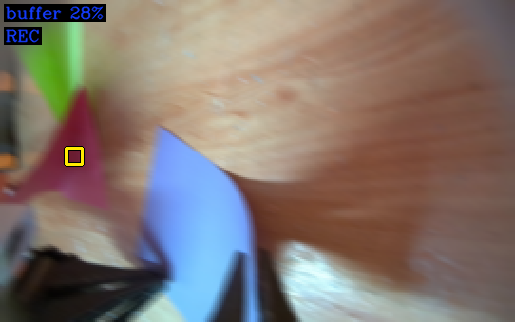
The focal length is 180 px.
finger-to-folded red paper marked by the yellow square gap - 29.8 centimetres
